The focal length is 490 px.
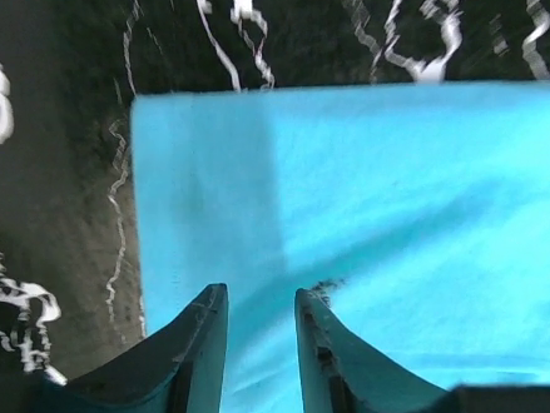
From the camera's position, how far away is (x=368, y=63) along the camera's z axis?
0.541ft

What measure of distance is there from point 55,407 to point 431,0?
164 millimetres

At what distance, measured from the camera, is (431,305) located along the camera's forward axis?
0.184 m

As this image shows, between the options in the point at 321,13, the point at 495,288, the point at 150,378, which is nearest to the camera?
the point at 150,378

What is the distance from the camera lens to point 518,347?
0.190 m

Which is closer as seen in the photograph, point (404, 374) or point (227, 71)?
point (404, 374)

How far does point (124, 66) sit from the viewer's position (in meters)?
0.161

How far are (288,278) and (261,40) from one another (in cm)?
8.1

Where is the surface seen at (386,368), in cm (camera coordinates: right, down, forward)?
(2.0, 2.9, 8.5)

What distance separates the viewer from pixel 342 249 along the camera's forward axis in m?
0.174

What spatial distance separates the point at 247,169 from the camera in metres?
0.169

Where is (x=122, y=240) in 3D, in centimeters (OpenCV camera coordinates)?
(-5.5, 1.2, 17.4)

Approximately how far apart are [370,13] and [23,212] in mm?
136

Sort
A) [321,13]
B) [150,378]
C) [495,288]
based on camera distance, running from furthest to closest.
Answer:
[495,288] > [321,13] > [150,378]

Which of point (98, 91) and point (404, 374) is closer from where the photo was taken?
point (404, 374)

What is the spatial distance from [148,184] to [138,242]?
0.071 ft

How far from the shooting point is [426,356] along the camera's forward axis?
0.620 feet

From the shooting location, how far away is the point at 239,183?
170 millimetres

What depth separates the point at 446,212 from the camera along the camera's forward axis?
17.4cm

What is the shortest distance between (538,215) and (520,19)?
68 millimetres

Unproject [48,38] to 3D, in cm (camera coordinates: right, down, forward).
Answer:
(-7.3, -5.4, 15.8)

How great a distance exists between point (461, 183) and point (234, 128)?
81mm
